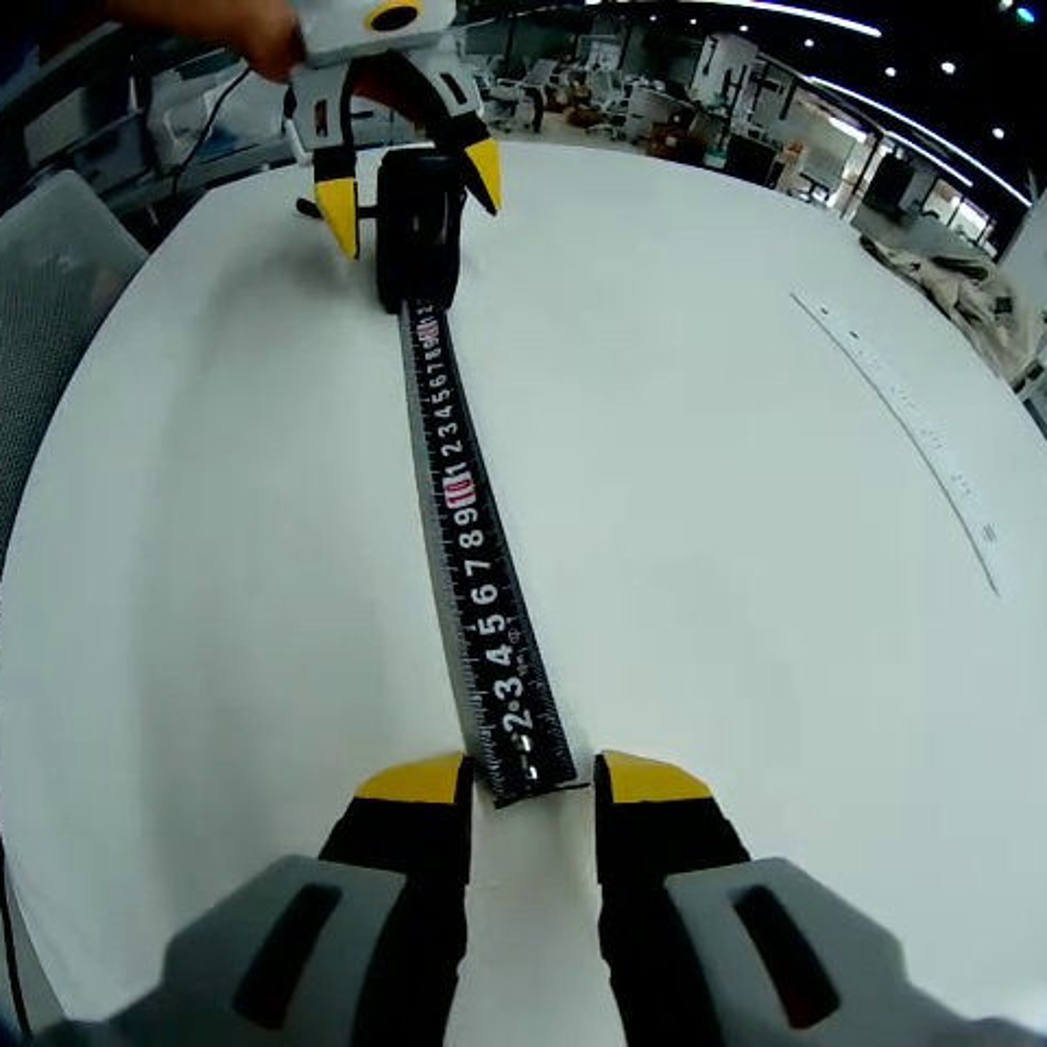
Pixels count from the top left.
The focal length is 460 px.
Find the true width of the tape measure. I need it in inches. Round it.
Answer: 1 in
